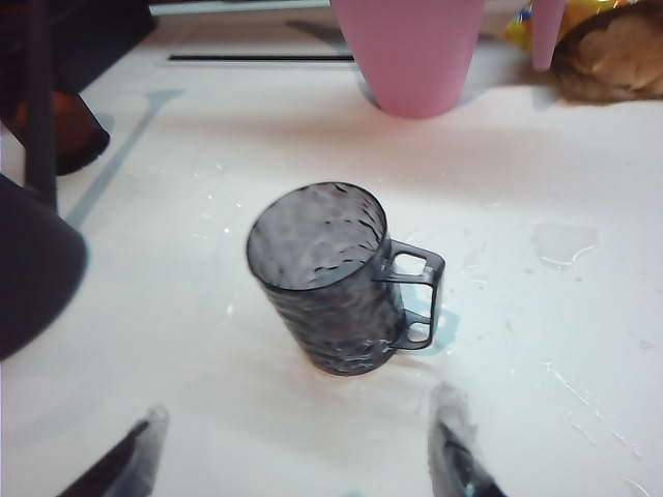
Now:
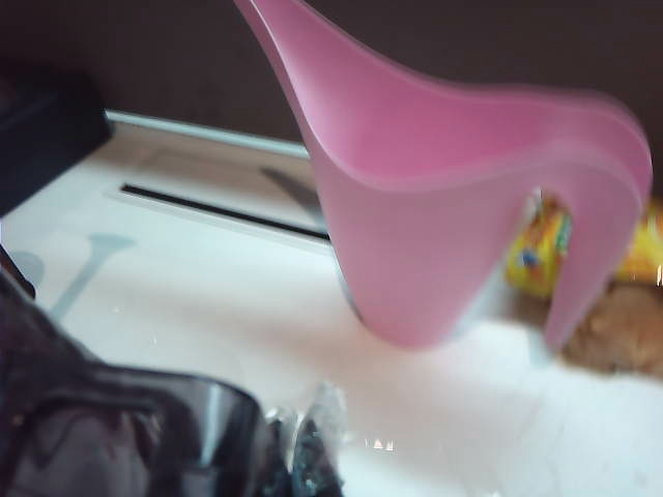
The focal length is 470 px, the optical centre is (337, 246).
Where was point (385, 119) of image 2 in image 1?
out of view
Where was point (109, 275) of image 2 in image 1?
[166, 116]
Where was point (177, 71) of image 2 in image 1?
out of view
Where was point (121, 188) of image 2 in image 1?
[169, 59]
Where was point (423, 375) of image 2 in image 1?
[434, 133]
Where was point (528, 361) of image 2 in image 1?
[532, 108]
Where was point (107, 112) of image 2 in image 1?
[150, 7]
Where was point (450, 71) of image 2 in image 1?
out of view
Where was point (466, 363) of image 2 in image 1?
[473, 119]
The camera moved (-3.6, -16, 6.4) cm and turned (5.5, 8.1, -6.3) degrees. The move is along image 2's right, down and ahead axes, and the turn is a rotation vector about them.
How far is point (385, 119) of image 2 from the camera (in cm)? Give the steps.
Match in image 1: out of view, so can't triangulate
Estimated depth: about 34.8 cm
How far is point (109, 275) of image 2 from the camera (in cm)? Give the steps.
Match in image 1: (166, 116)
Lens distortion: small
Corrected for the turn = (166, 116) rotated by (-5.5, -8.1, 6.3) degrees = (105, 135)
Shift in y = 135 - 275 = -140 px
Pixels from centre = 135 - 246 = -111 px
Depth = (focal length * move down - pixels from centre * move ahead) / shift = (470 * (-16) - (-111) * 6.4) / (-140) = (-7520 - (-710.4)) / (-140) = -6809.6 / (-140) = 48.6 cm
